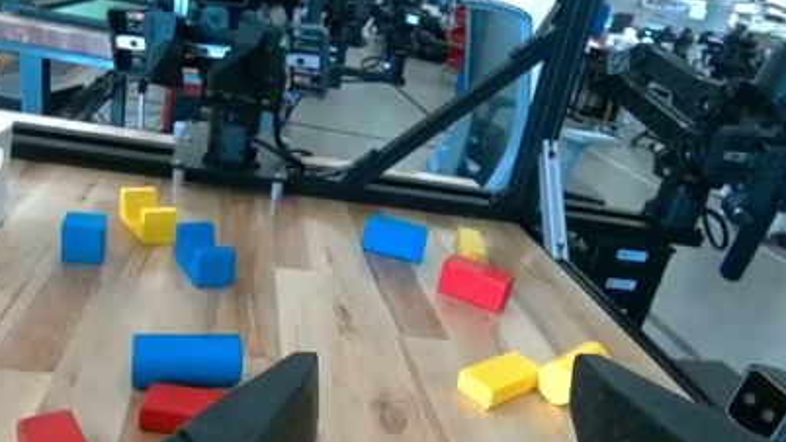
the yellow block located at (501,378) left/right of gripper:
Right.
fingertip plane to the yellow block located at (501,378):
11.4 inches.
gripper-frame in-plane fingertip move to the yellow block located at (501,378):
2.3 inches right; 6.3 inches down.
